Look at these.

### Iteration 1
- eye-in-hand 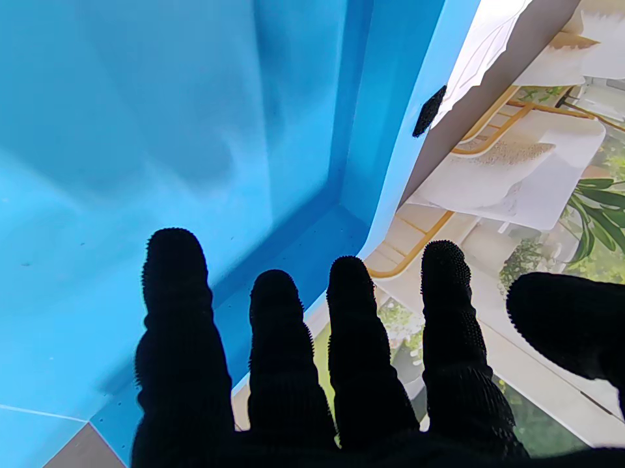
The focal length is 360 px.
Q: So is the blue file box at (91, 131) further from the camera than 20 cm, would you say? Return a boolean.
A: False
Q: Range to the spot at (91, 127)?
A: 11.7 cm.
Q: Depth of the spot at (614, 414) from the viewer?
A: 38.5 cm.

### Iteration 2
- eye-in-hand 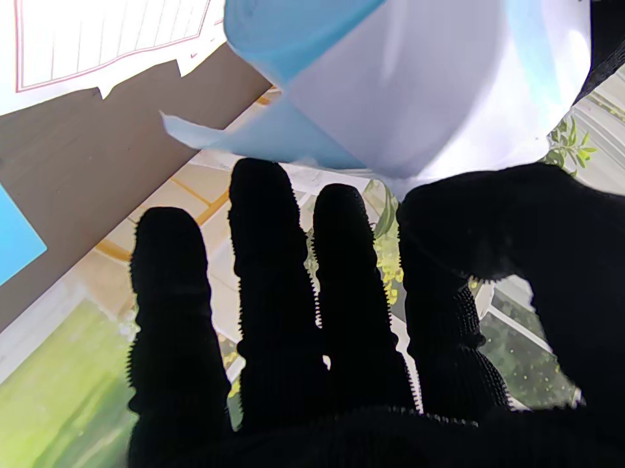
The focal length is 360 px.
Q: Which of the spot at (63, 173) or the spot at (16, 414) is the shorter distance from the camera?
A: The spot at (63, 173).
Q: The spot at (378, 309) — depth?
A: 10.2 cm.

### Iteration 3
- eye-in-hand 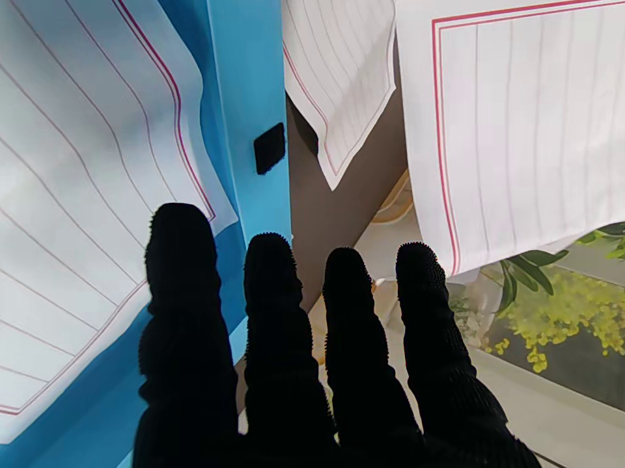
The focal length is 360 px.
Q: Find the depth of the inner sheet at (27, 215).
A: 15.3 cm.
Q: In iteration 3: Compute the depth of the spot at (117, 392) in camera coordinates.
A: 25.2 cm.

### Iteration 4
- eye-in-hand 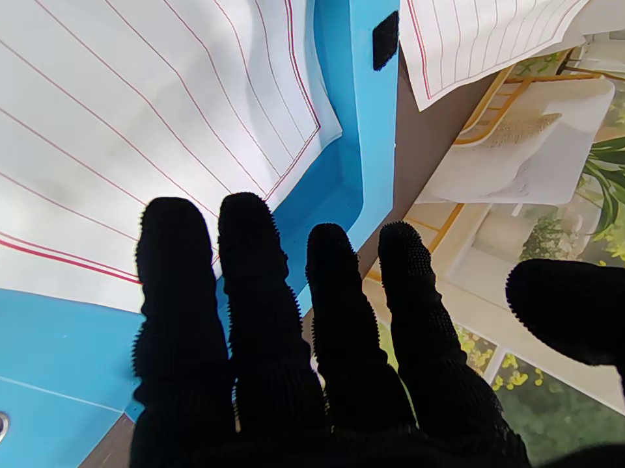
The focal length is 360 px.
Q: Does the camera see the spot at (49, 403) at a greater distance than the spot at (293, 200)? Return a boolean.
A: False
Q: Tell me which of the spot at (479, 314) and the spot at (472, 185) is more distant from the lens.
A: The spot at (472, 185).
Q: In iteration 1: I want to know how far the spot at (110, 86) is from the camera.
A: 11.3 cm.
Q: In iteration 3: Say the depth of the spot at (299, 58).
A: 28.7 cm.
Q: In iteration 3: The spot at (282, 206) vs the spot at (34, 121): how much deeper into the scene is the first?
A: 9.9 cm.
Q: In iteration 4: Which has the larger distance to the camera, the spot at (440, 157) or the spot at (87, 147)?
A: The spot at (440, 157).
